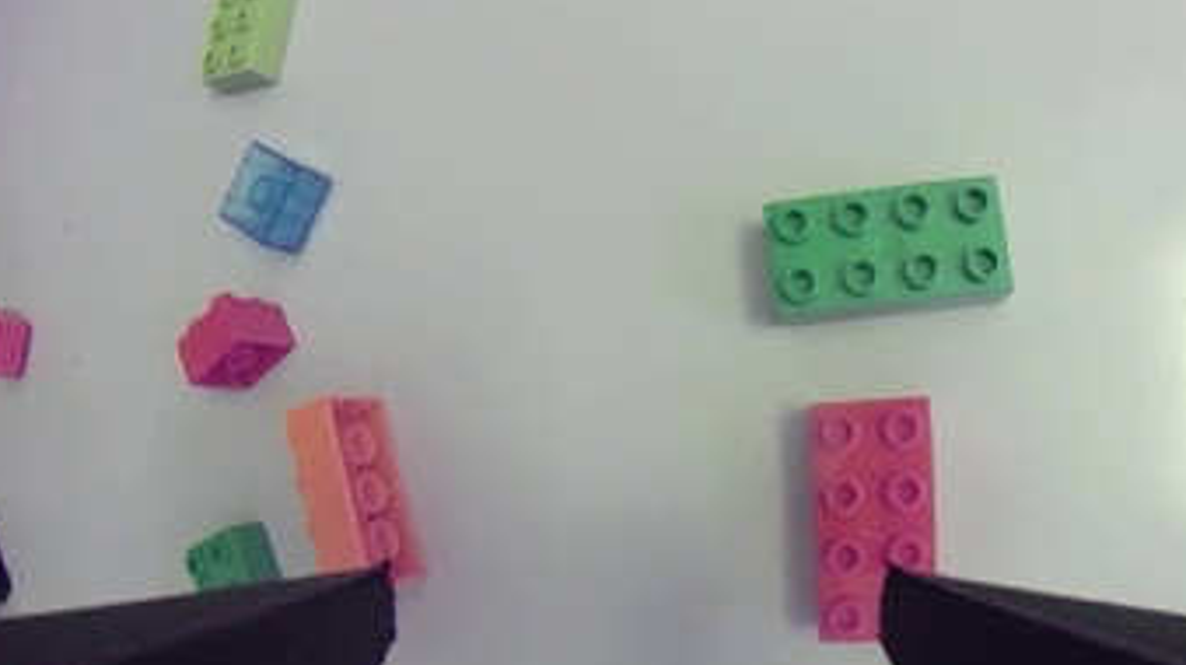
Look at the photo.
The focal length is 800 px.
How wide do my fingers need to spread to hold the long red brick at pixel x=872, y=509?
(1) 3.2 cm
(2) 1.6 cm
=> 1
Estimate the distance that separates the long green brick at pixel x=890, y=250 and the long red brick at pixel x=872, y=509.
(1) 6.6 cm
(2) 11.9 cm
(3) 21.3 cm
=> 1
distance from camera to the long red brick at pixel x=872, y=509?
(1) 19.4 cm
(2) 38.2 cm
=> 1
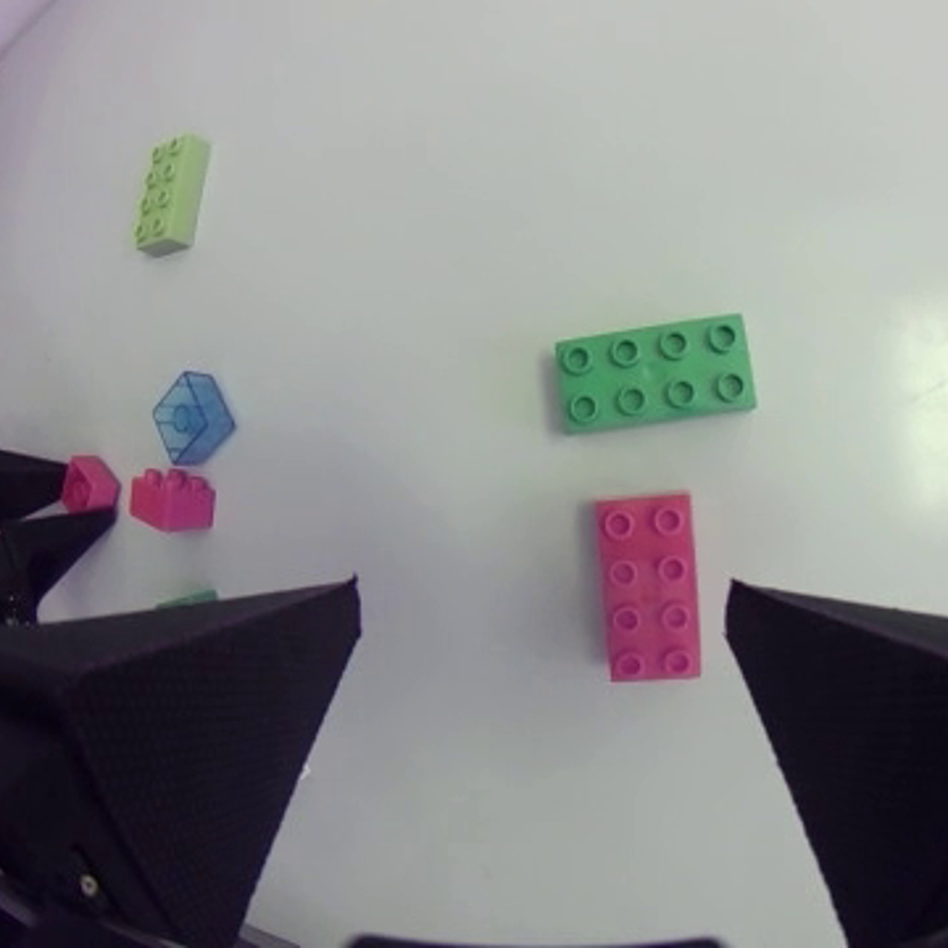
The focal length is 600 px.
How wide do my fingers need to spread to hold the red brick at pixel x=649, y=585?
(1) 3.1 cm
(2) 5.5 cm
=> 1
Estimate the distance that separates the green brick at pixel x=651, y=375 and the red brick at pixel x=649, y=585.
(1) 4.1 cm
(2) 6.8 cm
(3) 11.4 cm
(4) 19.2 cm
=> 2
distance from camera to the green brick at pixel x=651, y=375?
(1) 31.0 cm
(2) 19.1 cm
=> 2
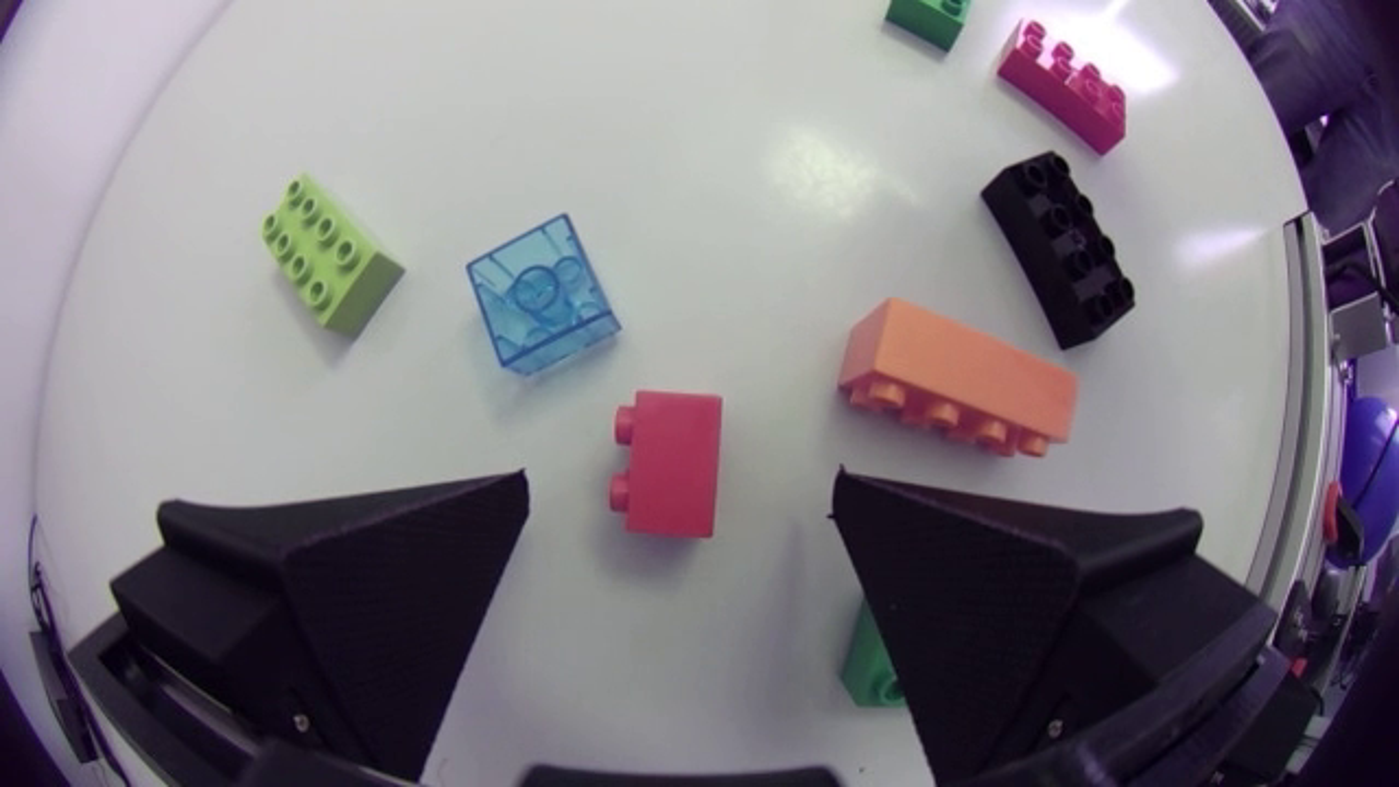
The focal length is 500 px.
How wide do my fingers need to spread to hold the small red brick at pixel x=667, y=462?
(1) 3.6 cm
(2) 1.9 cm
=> 2
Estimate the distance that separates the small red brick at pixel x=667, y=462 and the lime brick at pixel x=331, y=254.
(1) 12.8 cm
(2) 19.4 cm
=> 1
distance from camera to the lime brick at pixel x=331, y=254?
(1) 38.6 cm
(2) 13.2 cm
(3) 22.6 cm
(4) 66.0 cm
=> 2
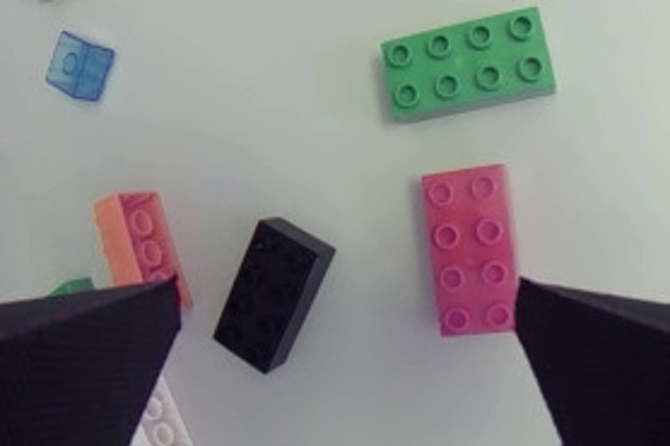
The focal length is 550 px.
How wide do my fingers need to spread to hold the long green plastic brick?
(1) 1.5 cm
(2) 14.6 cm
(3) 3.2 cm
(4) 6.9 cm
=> 3
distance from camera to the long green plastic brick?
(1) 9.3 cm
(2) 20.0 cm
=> 2
